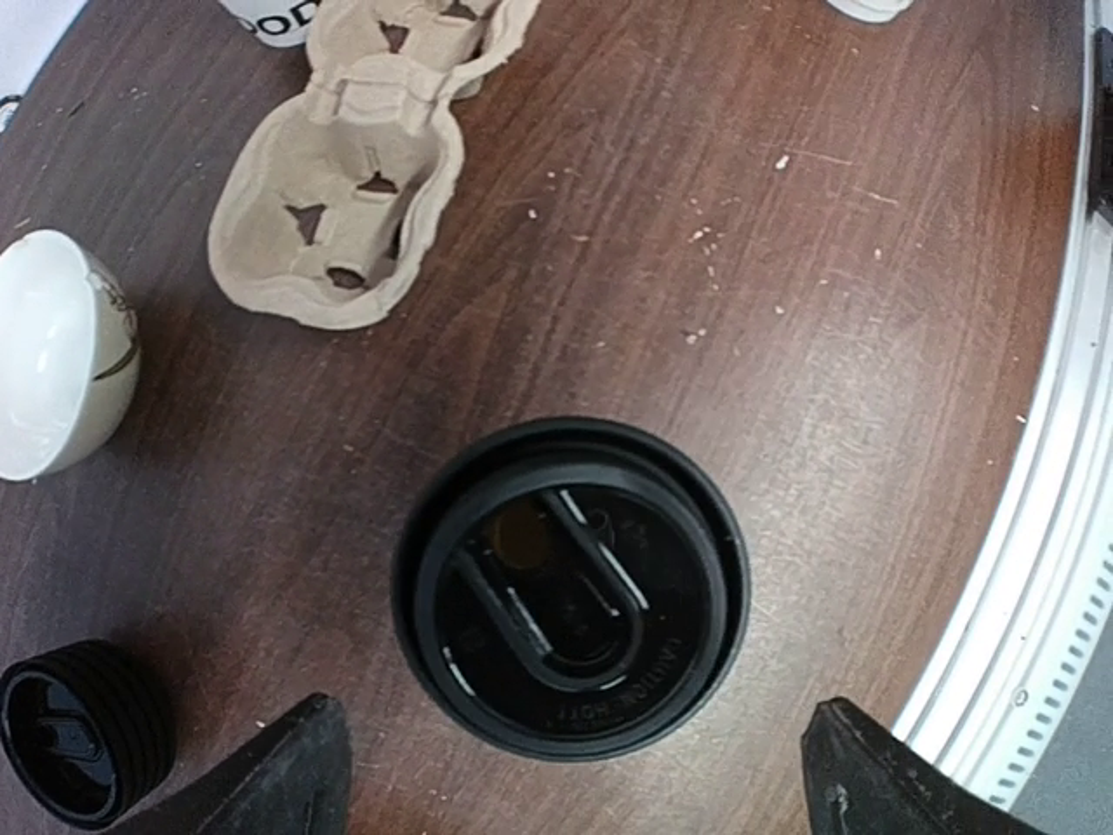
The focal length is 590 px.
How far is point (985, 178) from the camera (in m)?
0.254
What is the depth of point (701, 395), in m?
0.249
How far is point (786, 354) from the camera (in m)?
0.250
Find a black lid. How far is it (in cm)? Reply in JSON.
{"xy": [574, 581], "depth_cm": 12.8}
